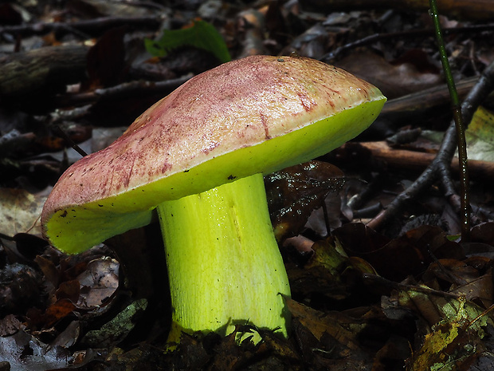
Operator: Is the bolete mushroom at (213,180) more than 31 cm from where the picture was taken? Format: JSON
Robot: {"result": false}
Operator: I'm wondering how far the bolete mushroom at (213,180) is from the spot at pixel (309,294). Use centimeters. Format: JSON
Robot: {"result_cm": 6.4}
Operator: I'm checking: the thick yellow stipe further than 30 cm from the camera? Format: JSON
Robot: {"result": false}
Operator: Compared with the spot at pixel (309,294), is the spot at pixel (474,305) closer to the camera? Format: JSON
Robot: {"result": true}
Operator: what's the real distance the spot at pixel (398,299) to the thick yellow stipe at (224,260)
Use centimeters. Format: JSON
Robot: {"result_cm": 5.2}
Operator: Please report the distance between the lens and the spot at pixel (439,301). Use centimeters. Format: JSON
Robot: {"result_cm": 19.4}
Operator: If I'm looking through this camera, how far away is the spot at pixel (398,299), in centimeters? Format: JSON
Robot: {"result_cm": 19.8}
